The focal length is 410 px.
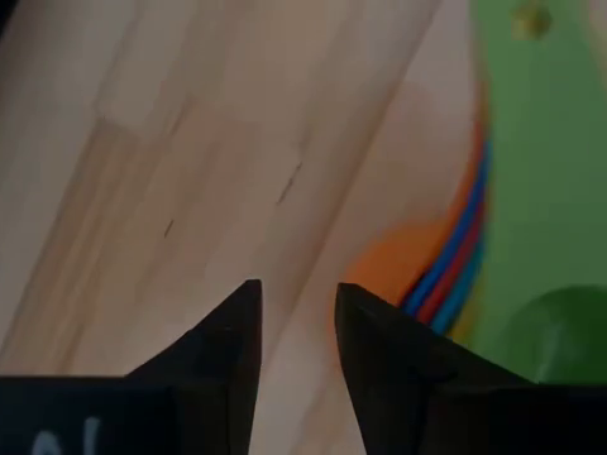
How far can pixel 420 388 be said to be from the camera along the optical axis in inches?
2.46

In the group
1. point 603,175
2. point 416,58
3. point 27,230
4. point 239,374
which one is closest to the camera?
point 239,374

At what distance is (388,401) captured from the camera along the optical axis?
7.3 cm

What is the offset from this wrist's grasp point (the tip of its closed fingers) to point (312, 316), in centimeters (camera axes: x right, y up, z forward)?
(0.3, -1.4, 4.9)

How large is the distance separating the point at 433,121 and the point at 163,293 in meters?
0.12

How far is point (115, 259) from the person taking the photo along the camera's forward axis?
14.0 cm

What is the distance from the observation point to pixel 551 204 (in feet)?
0.58

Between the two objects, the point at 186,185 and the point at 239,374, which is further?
the point at 186,185

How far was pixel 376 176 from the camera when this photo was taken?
160 millimetres

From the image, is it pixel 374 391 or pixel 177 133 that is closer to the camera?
pixel 374 391

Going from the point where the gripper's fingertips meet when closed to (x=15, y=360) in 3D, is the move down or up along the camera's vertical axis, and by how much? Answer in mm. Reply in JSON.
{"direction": "down", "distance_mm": 27}

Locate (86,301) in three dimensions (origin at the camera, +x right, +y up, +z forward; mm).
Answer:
(-77, -26, 139)

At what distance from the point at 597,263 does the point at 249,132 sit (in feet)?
0.52

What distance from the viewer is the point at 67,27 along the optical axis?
0.13m

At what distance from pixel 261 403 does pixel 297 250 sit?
0.201 feet

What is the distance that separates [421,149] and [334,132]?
0.04 meters

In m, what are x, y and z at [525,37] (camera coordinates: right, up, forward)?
(0.087, 0.075, 0.169)

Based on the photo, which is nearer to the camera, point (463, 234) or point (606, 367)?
point (463, 234)

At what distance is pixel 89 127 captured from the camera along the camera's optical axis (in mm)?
134

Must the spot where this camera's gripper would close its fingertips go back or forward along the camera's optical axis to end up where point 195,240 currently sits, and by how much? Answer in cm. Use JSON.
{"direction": "forward", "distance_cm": 3.6}

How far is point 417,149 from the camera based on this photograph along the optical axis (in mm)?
163

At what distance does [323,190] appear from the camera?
155 mm

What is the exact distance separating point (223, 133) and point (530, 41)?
12.7cm

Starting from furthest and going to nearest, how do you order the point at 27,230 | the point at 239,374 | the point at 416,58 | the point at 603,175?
the point at 603,175 → the point at 416,58 → the point at 27,230 → the point at 239,374

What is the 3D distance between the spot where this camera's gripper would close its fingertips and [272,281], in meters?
0.05

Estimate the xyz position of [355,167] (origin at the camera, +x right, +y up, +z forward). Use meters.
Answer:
(0.019, 0.023, 0.158)

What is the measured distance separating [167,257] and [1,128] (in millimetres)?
70
